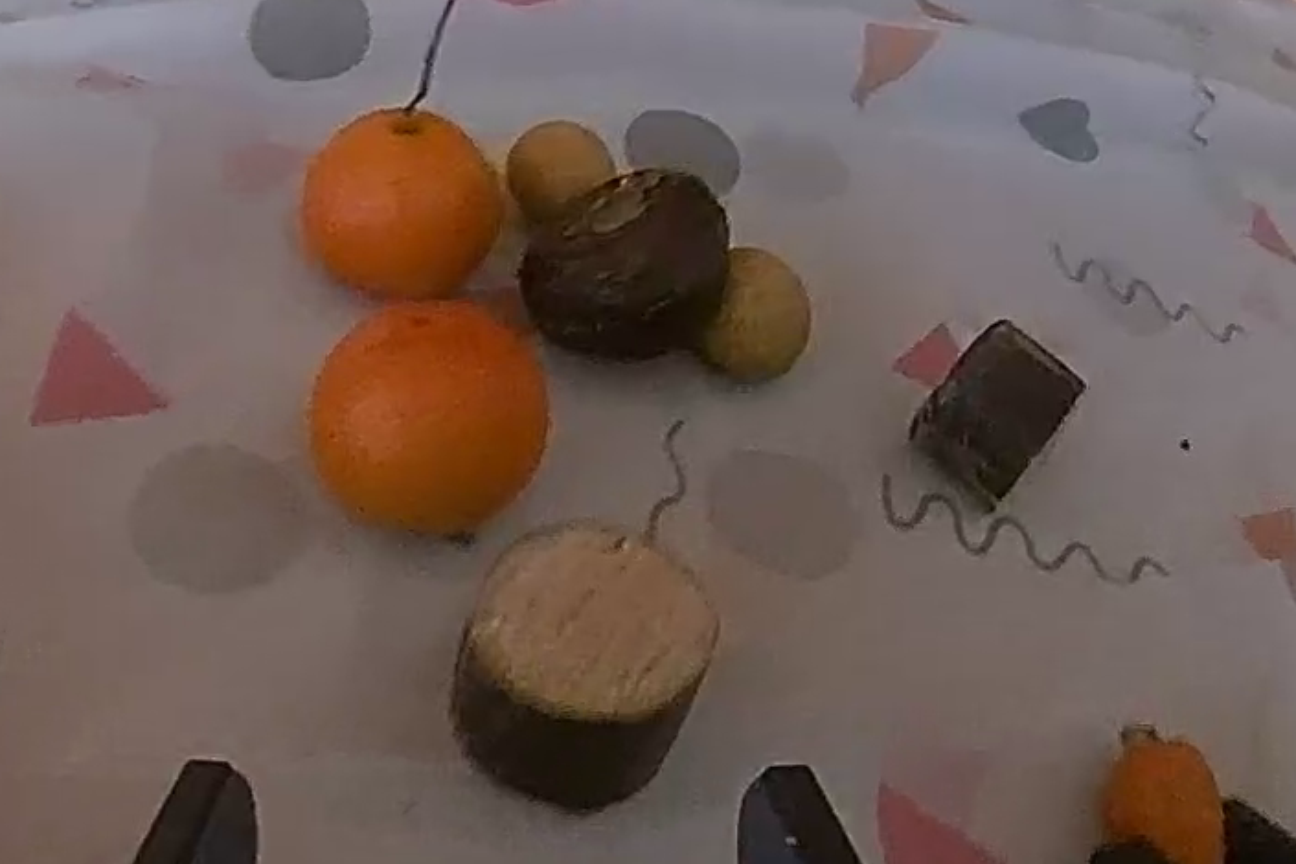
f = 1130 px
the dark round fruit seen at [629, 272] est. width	0.041 m.
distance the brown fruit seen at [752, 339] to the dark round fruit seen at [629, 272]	0.030 m.
